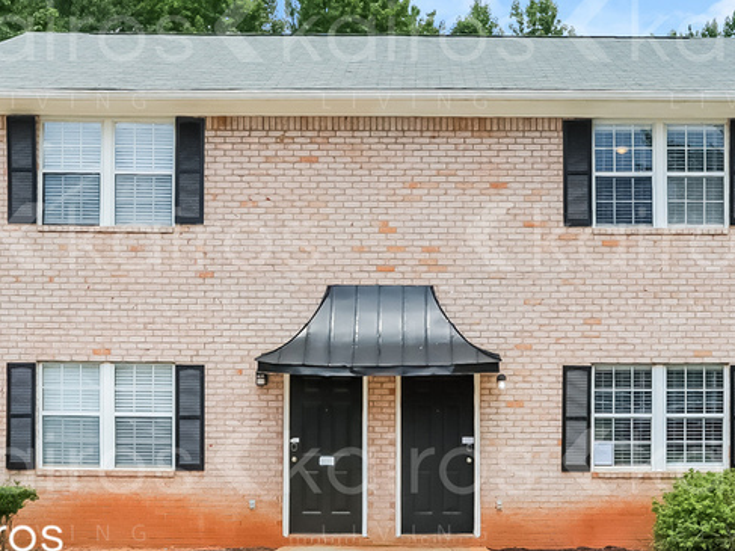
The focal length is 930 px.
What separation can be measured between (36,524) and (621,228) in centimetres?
795

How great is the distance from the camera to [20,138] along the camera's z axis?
37.0 ft

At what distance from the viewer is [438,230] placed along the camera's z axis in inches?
447

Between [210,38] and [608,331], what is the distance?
7.75 metres

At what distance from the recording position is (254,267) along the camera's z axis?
1138 cm

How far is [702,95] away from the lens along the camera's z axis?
1089cm

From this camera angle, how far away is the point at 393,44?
1441 centimetres

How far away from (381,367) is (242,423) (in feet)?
6.67

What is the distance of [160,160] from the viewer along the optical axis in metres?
11.4

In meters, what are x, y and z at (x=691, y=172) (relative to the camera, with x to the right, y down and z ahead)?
(4.00, -1.26, 11.31)

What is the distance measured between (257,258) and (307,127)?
68.2 inches

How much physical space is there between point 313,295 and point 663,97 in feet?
15.8

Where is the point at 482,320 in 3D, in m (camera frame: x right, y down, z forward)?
(1.41, 0.55, 11.34)

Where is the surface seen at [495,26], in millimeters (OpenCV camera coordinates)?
(4501, -8738, 32216)

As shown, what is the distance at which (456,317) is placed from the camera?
11328 millimetres

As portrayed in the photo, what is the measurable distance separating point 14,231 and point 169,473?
11.5 ft

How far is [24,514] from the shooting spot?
37.3ft

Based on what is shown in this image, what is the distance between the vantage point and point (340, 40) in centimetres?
1468
